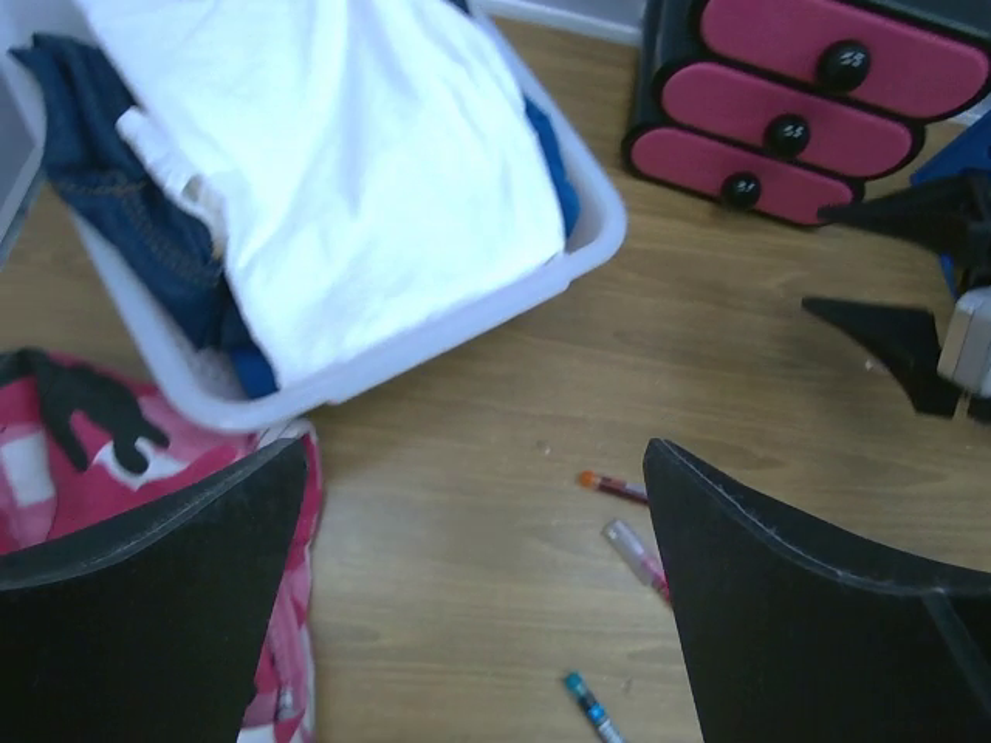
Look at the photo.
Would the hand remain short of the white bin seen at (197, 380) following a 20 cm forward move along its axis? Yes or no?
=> no
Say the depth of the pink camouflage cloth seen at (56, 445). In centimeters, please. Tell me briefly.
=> Approximately 28.0 cm.
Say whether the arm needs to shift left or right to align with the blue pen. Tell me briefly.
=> My answer: right.
